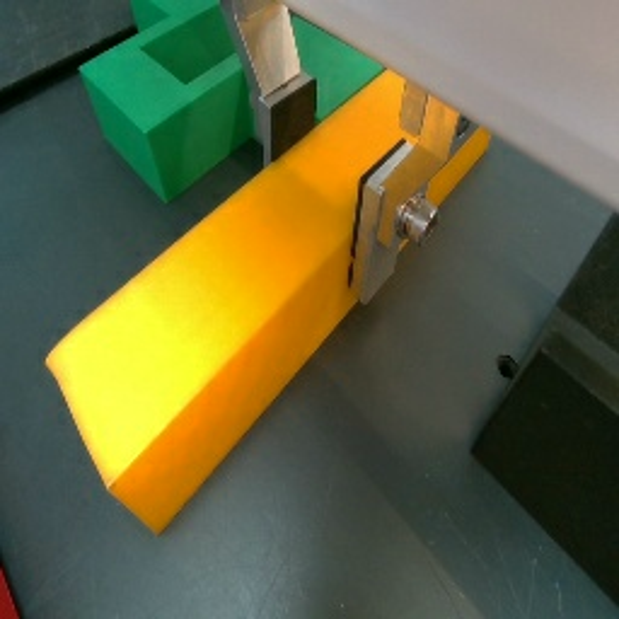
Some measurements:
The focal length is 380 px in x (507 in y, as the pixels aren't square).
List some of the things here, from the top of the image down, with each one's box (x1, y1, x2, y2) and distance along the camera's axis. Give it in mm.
1. green block: [80, 0, 380, 201], 165 mm
2. black block: [474, 218, 619, 604], 94 mm

